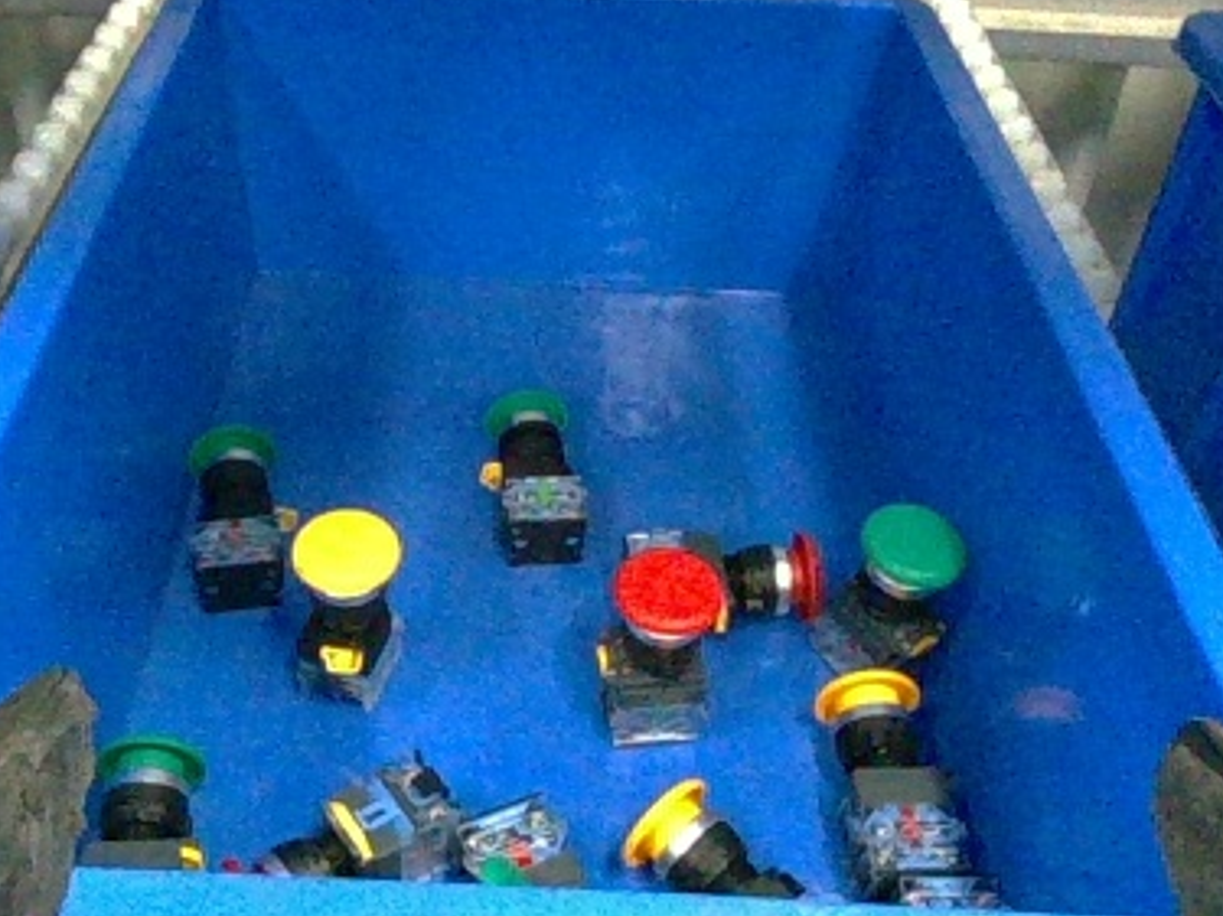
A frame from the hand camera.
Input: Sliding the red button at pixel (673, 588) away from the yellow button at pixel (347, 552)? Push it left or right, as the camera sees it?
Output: right
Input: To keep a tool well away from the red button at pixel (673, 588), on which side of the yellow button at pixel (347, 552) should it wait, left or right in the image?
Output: left
